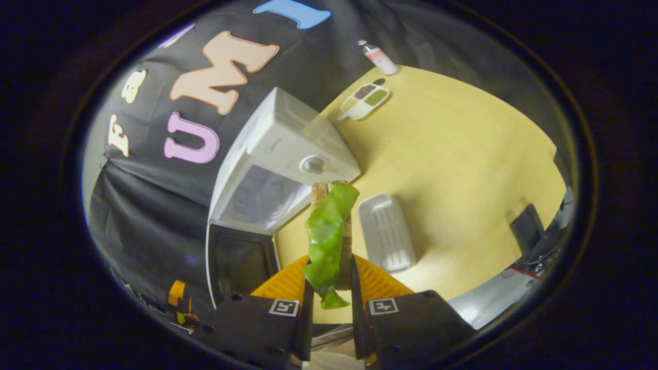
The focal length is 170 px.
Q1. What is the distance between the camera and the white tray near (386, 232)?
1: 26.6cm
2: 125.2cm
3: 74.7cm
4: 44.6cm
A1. 1

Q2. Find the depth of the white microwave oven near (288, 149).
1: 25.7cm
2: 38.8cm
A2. 1

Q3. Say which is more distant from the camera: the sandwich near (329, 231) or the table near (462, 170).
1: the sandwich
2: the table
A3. 2

